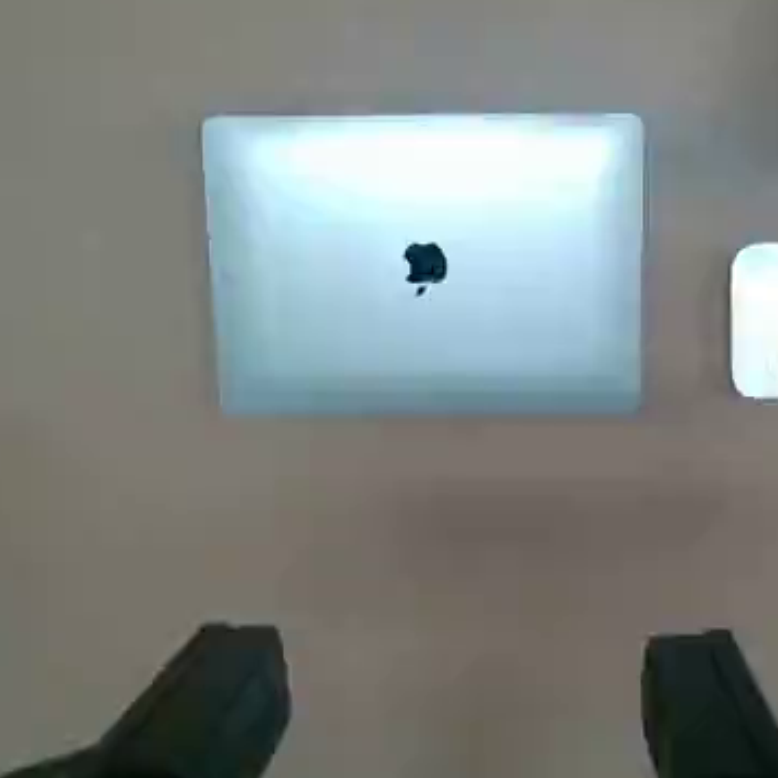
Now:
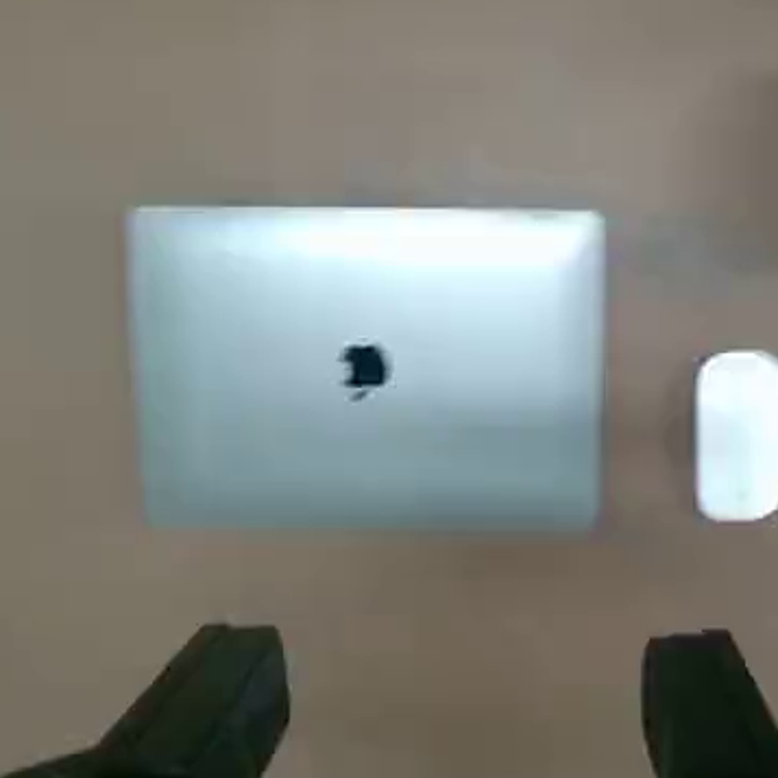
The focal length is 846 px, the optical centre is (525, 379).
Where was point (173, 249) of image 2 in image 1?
[244, 157]
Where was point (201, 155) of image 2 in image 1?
[264, 69]
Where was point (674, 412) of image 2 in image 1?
[707, 303]
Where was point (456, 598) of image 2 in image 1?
[509, 479]
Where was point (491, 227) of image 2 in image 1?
[538, 132]
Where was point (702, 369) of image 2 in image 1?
[735, 258]
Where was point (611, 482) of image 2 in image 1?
[650, 369]
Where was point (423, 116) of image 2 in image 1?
[473, 28]
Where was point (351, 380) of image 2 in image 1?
[411, 277]
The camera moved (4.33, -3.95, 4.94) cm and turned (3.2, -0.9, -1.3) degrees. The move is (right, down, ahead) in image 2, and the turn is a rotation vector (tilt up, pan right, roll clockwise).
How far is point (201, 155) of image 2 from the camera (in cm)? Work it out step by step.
In image 1: (264, 69)
Lens distortion: small
Corrected for the turn = (264, 69) rotated by (-3.2, 0.9, 1.3) degrees = (290, 117)
Shift in x = 290 - 201 = 89 px
Pixels from centre = 290 - 525 = -235 px
Depth = (focal length * move right - pixels from centre * move ahead) / shift = (846 * 4.33 - (-235) * 4.94) / 89 = (3663.18 - (-1160.9)) / 89 = 4824.08 / 89 = 54.2 cm
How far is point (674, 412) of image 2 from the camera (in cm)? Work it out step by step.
In image 1: (707, 303)
Lens distortion: small
Corrected for the turn = (707, 303) rotated by (-3.2, 0.9, 1.3) degrees = (721, 355)
Shift in y = 355 - 412 = -57 px
Pixels from centre = 355 - 379 = -24 px
Depth = (focal length * move down - pixels from centre * move ahead) / shift = (846 * (-3.95) - (-24) * 4.94) / (-57) = (-3341.7 - (-118.56)) / (-57) = -3223.14 / (-57) = 56.5 cm
